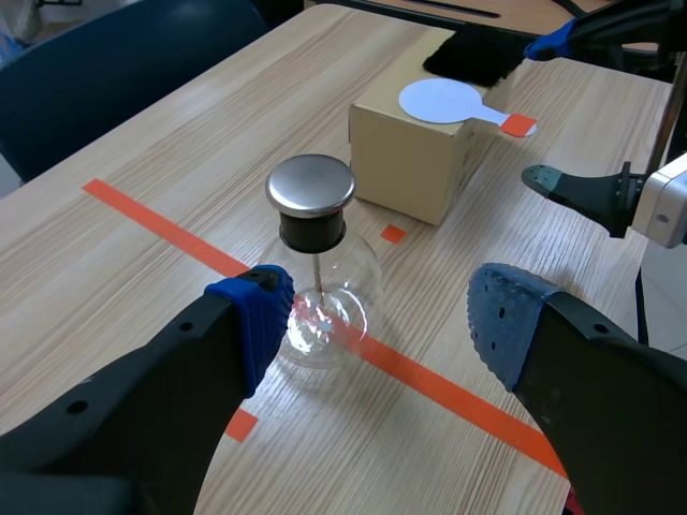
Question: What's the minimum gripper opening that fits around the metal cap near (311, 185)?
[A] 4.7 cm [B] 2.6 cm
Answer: A

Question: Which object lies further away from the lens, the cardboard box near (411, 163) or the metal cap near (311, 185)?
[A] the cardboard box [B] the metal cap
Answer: A

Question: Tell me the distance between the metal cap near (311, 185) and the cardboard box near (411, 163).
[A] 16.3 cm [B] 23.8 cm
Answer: A

